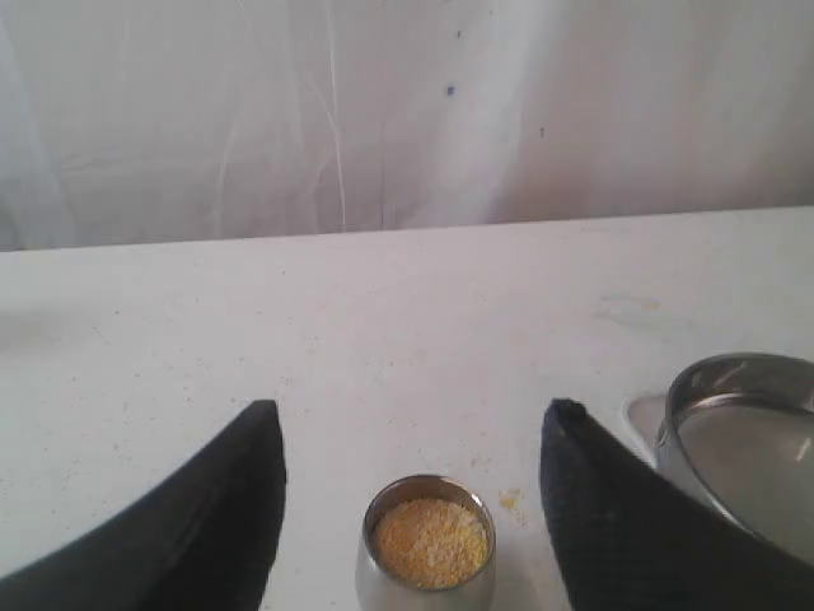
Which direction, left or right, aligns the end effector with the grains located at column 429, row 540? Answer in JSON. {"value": "right"}
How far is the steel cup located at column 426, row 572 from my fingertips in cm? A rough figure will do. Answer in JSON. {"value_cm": 21}
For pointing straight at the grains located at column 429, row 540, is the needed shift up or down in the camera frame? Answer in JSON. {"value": "down"}
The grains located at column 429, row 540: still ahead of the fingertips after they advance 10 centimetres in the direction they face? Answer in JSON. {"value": true}
